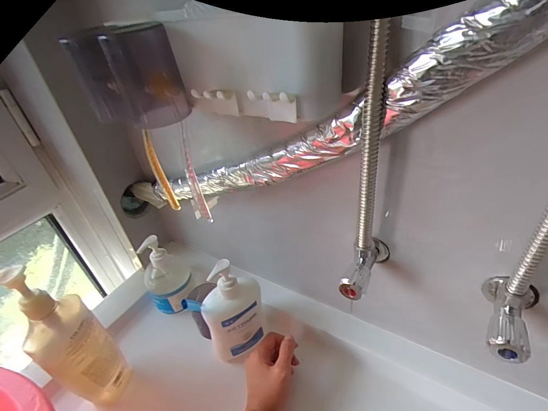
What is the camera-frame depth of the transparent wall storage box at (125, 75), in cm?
30.8
